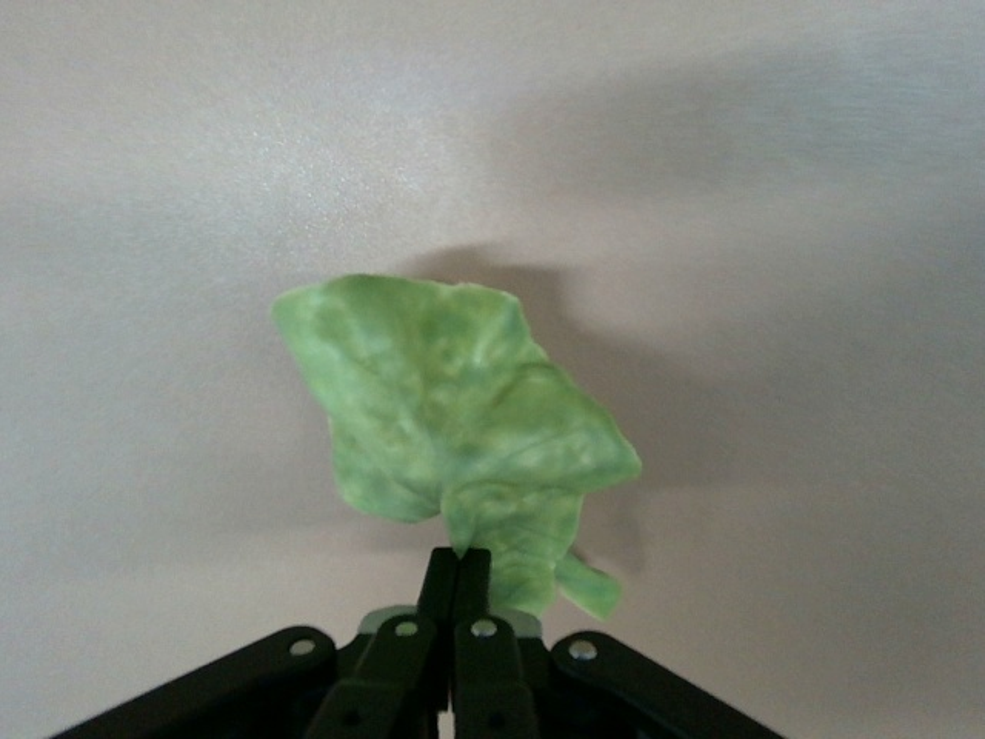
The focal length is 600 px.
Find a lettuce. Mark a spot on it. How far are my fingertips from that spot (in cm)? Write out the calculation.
Where the fingertips would meet: pixel (459, 601), depth: about 16.4 cm
Lettuce: pixel (456, 422), depth: about 15.1 cm
Ahead = object depth - fingertip depth = 15.1 - 16.4 = -1.3 cm
Right of the fingertips: about 0.0 cm
Down from the fingertips: about -5.0 cm
Total distance = sqrt(ahead^2 + right^2 + down^2) = sqrt((-1.3)^2 + 0.0^2 + (-5.0)^2) = 5.2 cm
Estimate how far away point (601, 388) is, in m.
0.199
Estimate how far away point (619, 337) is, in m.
0.192
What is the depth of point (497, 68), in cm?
16.9
